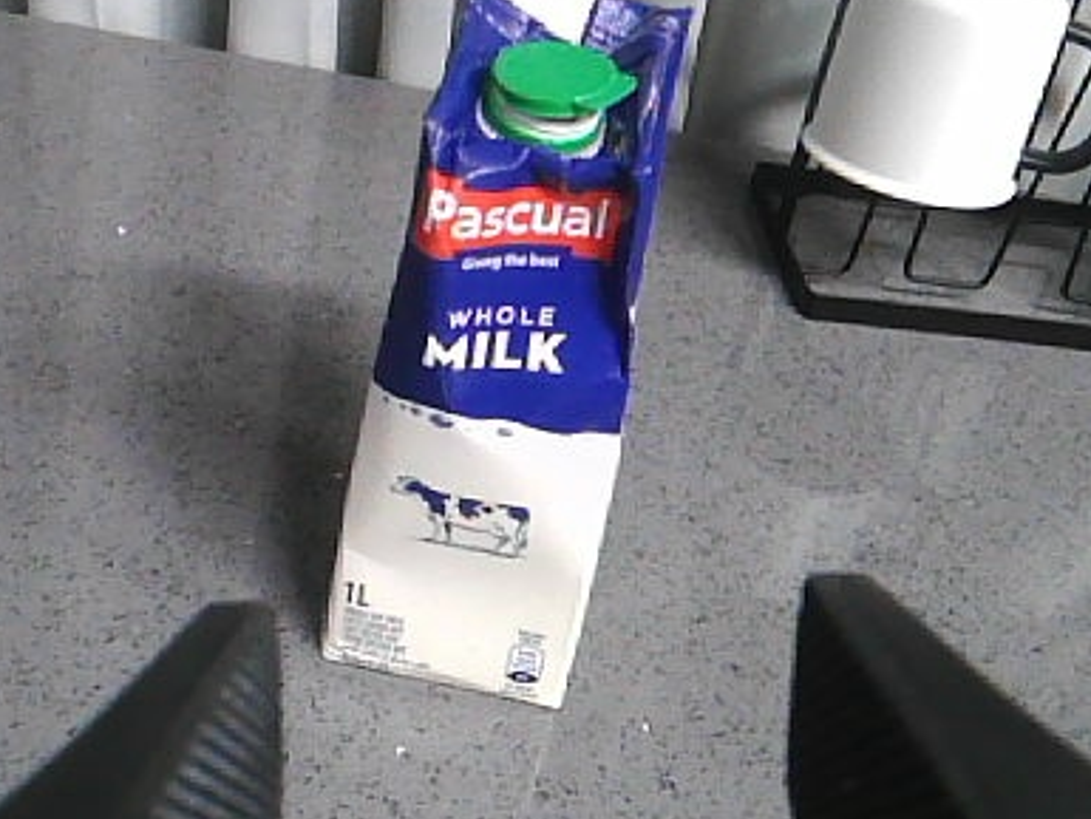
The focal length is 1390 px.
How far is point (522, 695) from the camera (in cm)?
41.9
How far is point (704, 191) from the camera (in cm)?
74.0
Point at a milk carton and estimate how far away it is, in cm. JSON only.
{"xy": [502, 366], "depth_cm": 35.3}
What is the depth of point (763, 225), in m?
0.718
